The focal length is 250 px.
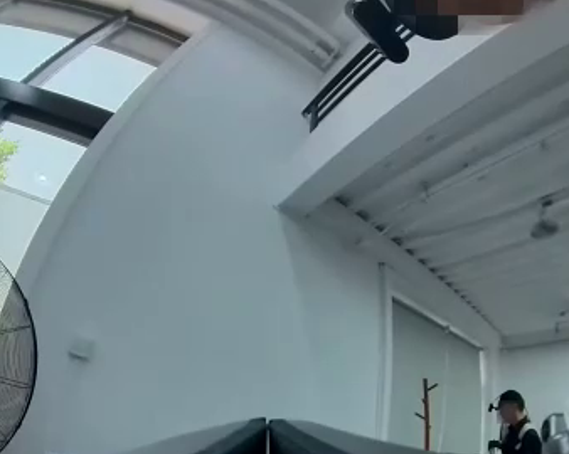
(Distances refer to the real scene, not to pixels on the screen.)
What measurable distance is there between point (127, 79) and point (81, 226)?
1.845m

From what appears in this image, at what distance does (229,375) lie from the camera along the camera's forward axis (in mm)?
1174

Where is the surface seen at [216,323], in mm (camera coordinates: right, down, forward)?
(-371, 516, 1269)

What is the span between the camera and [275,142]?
224.9cm

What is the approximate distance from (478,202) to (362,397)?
1861 millimetres

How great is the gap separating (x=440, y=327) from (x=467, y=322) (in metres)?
0.888

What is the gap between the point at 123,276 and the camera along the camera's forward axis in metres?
1.102

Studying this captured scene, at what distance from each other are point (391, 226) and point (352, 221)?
0.415 m

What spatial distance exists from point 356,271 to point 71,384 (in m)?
2.126

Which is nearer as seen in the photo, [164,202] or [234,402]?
[234,402]

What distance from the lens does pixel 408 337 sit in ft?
8.006

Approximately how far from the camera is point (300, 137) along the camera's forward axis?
2521 mm

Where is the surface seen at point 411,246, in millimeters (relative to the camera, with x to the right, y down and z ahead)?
(1340, 163, 2569)

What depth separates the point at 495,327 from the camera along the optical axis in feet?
13.386

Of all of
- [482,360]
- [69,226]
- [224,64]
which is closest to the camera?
[69,226]

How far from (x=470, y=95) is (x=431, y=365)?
2.928 metres

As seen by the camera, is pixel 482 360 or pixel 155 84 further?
pixel 482 360

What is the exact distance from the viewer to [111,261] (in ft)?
3.604

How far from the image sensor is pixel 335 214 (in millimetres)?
2192

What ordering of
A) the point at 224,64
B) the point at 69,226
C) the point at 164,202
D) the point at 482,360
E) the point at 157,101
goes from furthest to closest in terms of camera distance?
the point at 482,360
the point at 224,64
the point at 157,101
the point at 164,202
the point at 69,226

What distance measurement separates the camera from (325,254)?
2012mm

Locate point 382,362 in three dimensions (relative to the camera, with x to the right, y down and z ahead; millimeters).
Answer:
(878, 1131, 1915)

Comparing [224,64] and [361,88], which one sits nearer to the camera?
[361,88]
